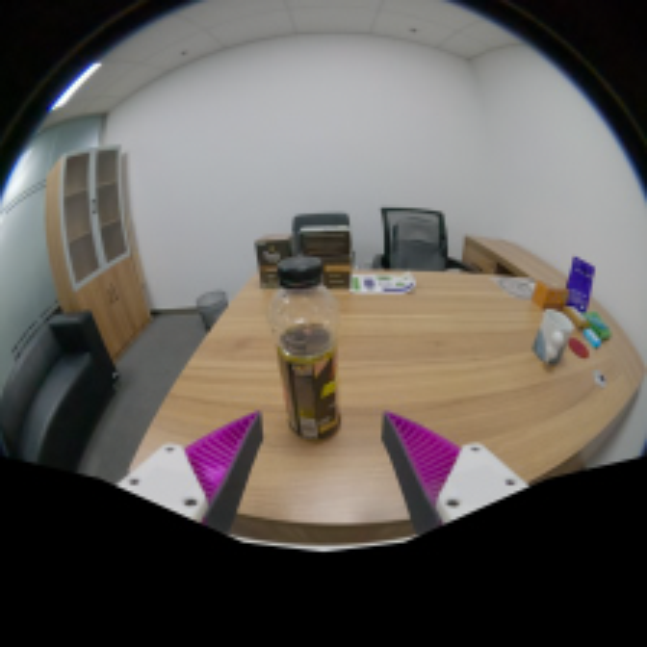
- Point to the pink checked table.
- not in view
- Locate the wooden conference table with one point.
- <434, 362>
